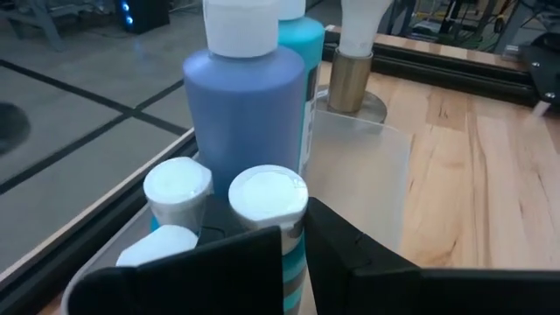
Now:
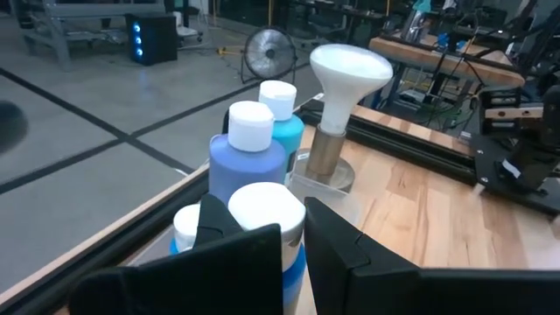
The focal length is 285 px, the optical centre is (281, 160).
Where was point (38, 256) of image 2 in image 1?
hidden
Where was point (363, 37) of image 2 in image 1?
out of view
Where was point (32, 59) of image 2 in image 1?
[23, 42]
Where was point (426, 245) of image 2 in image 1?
[487, 183]
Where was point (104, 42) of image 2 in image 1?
[92, 14]
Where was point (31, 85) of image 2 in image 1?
[27, 70]
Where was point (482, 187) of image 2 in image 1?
[546, 105]
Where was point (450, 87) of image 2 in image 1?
[468, 12]
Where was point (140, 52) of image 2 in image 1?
[130, 19]
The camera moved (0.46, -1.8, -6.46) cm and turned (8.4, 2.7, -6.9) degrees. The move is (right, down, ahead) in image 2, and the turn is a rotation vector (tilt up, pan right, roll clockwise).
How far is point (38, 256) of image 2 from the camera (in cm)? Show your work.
In image 1: hidden, so can't triangulate
Estimated depth ≈ 111.0 cm
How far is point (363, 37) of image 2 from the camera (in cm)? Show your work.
In image 1: out of view, so can't triangulate
Estimated depth ≈ 386.0 cm
